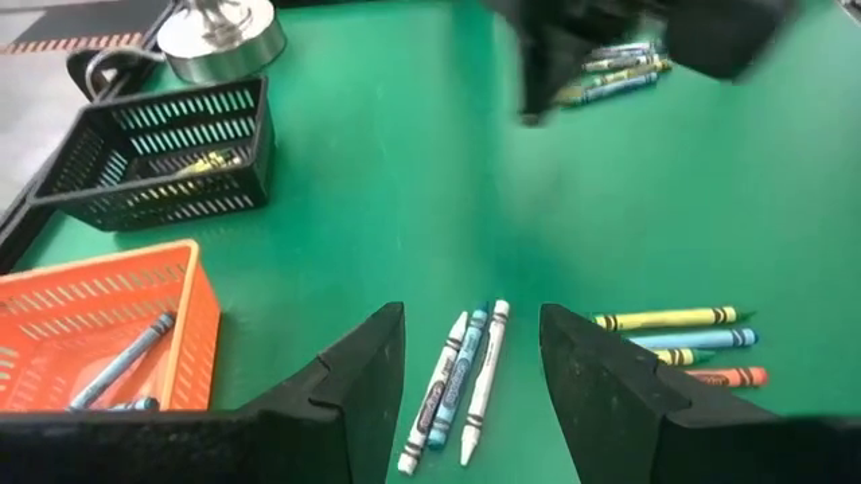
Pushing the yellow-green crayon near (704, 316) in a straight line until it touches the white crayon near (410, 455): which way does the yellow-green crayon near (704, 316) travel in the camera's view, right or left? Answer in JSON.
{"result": "left"}

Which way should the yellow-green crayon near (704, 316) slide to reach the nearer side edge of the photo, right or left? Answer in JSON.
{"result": "right"}

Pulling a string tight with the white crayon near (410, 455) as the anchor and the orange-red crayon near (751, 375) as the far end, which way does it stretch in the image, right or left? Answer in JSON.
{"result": "right"}

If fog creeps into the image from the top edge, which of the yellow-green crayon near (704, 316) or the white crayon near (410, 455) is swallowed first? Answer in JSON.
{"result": "the yellow-green crayon"}

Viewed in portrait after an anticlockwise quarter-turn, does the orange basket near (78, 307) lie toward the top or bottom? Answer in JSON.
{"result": "bottom"}

